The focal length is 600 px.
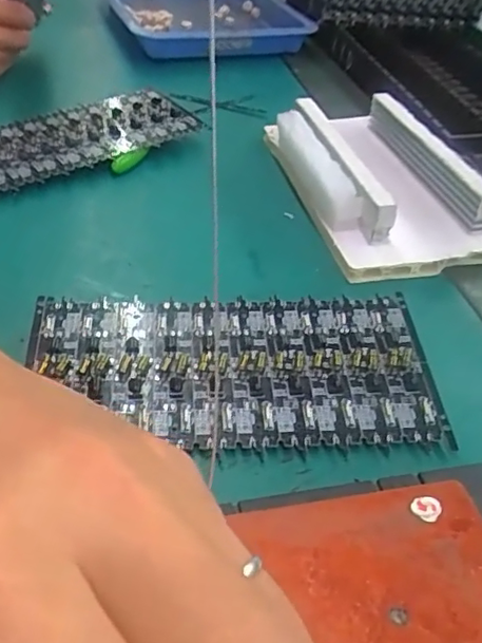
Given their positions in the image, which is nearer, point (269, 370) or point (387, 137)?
point (269, 370)

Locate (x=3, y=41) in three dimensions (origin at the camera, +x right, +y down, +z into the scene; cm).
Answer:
(-18.1, -21.3, 45.9)

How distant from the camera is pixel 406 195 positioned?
36.6cm

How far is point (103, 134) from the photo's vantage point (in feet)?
1.300

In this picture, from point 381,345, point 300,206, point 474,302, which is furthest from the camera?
point 300,206

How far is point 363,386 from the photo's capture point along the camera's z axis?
0.245 meters

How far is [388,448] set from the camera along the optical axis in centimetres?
22.8

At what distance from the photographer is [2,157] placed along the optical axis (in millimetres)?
371

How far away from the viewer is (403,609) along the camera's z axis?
0.150 m

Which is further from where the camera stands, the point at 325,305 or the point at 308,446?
the point at 325,305

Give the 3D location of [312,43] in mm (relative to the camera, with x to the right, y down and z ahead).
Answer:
(67, -258, 569)

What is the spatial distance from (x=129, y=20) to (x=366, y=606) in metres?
0.553

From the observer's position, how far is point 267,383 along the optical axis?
24.5 centimetres

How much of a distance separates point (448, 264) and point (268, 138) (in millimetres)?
167

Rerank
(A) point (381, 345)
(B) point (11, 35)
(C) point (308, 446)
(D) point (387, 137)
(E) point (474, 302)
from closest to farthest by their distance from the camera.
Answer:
1. (C) point (308, 446)
2. (A) point (381, 345)
3. (E) point (474, 302)
4. (D) point (387, 137)
5. (B) point (11, 35)

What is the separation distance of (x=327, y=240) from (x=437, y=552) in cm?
19.5

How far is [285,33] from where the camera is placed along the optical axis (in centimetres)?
55.2

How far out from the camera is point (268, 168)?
1.330 feet

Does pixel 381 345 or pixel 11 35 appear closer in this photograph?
pixel 381 345

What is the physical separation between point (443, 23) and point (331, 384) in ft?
1.548

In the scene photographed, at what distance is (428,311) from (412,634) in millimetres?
176

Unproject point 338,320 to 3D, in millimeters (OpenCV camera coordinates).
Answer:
(43, 0, 270)

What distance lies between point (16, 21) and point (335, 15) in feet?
0.920
